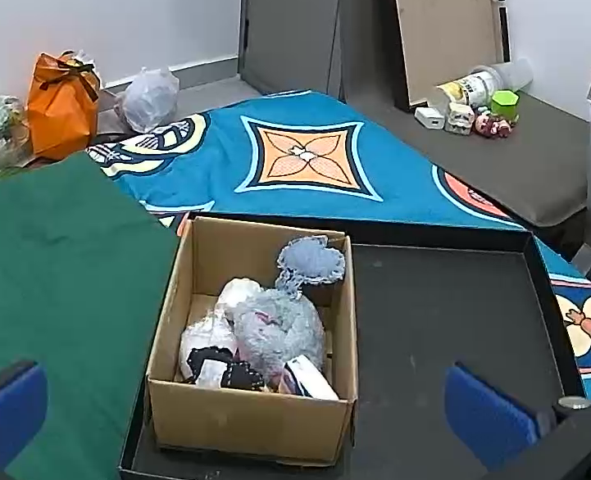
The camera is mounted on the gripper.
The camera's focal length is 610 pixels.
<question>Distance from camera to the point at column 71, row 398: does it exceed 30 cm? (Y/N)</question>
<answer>Y</answer>
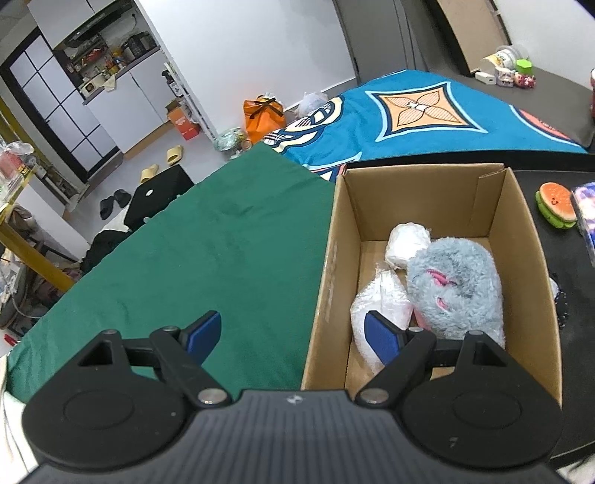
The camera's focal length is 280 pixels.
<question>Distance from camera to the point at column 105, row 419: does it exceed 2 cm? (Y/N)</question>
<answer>Y</answer>
